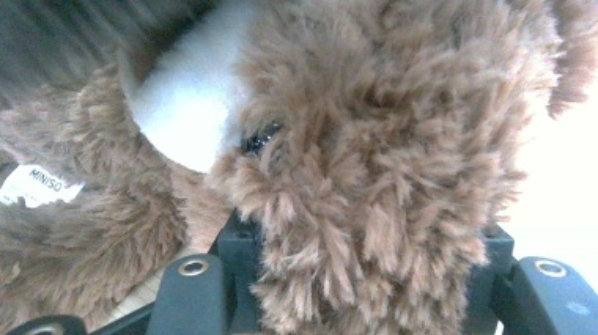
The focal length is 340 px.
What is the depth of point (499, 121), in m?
0.068
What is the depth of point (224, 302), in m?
0.061
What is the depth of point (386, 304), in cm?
7.0
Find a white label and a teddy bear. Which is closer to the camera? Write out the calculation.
White label: pixel (32, 184), depth ~ 15.8 cm
Teddy bear: pixel (398, 87), depth ~ 6.9 cm
Comparison: 6.9 < 15.8
Closer to the camera: teddy bear
